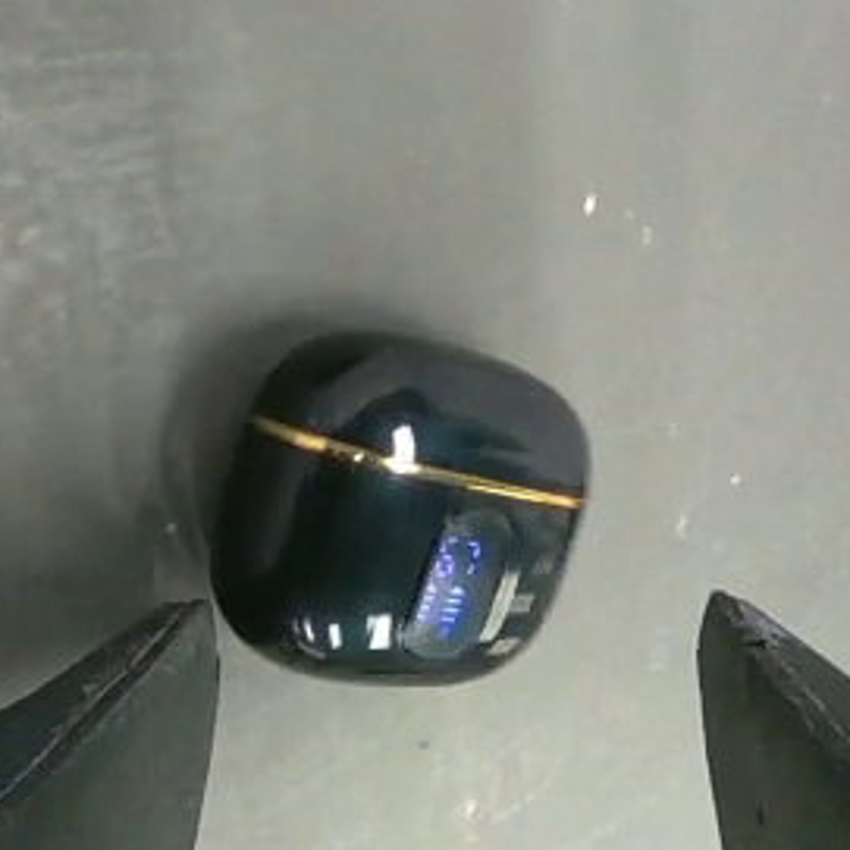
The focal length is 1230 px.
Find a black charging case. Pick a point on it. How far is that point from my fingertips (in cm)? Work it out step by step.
Where the fingertips would meet: at (453, 633), depth ≈ 14.9 cm
Black charging case: at (399, 547), depth ≈ 14.7 cm
Forward = object depth - fingertip depth = 14.7 - 14.9 = -0.2 cm
Right of the fingertips ≈ -0.6 cm
Down from the fingertips ≈ -1.1 cm
Straight-line distance = √(forward² + right² + down²) = √((-0.2)² + (-0.6)² + (-1.1)²) = 1.3 cm
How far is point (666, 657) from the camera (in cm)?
23.6
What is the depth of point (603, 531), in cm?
21.2
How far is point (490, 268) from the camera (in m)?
0.177
